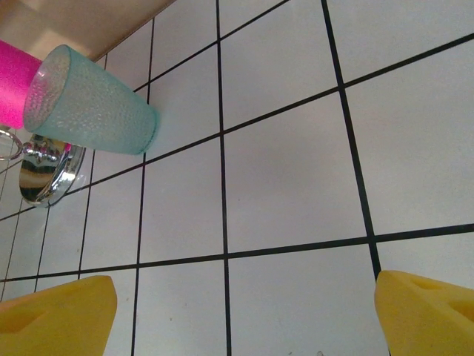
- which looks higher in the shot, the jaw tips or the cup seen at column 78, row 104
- The cup seen at column 78, row 104
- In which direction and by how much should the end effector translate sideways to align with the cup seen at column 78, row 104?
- Left by 12.6 cm
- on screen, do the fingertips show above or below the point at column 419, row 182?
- Below
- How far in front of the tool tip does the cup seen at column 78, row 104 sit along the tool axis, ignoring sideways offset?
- 16.0 cm
